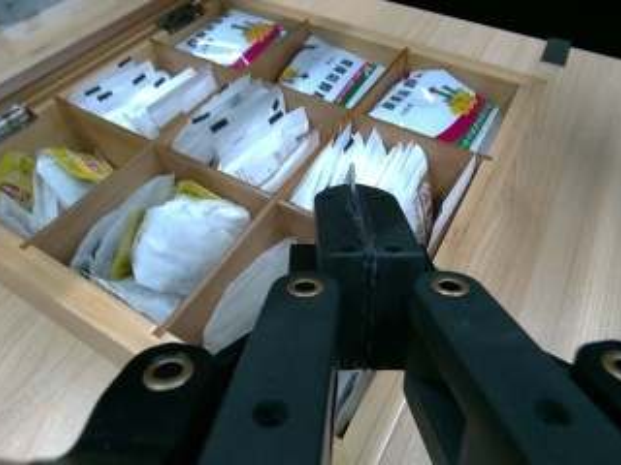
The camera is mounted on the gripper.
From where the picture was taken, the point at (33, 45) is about 0.22 m away.
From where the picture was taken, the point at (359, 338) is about 0.09 m away.
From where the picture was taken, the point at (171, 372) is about 0.06 m away.
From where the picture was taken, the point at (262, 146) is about 0.21 m away.
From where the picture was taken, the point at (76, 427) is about 0.19 m away.
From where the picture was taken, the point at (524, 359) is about 0.06 m away.
